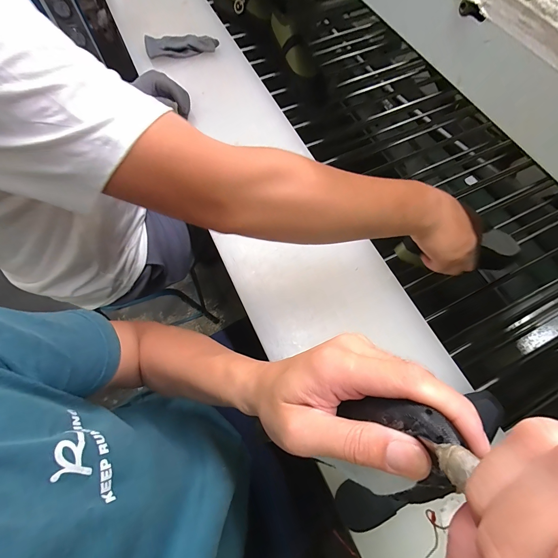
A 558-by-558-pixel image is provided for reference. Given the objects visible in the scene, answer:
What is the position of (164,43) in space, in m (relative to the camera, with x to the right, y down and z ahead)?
(-0.267, -0.550, 0.685)

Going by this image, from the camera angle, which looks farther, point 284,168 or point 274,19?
point 274,19

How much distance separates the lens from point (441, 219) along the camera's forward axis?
0.355 m

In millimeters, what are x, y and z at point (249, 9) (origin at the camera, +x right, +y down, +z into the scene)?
(-80, -731, 799)

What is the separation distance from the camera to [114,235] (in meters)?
0.517

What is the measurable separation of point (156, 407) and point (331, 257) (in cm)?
38.0

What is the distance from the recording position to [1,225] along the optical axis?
0.388 metres

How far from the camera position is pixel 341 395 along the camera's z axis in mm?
180

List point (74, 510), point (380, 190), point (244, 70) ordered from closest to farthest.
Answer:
point (74, 510) < point (380, 190) < point (244, 70)

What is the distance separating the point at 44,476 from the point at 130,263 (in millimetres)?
447

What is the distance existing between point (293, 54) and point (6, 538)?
865mm

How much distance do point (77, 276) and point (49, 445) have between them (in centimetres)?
39.1

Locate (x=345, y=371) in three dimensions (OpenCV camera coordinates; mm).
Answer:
(39, 54, 173)

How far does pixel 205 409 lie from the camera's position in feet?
1.651

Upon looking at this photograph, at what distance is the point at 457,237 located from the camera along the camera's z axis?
0.365 meters

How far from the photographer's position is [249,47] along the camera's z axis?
2.634ft

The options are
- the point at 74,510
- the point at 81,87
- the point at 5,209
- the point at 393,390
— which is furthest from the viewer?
the point at 5,209

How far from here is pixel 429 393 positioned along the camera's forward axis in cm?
15.6

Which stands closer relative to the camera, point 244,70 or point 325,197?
point 325,197

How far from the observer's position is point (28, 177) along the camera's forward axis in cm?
28.2

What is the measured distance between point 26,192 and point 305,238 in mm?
290

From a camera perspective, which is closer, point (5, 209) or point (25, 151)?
point (25, 151)

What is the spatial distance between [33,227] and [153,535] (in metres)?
0.407
